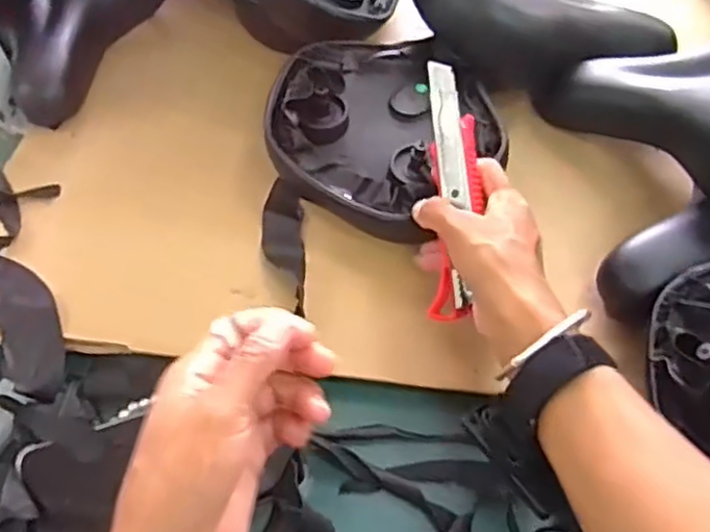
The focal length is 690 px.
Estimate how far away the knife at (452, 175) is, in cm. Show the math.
Edges: (451, 66), (451, 321)
Physical size across the line of sight ≈ 17.1 cm
Apparent size = 321 - 66 = 255 px
Distance = focal length * physical size / apparent size = 690 * 17.1 / 255 = 46.3 cm
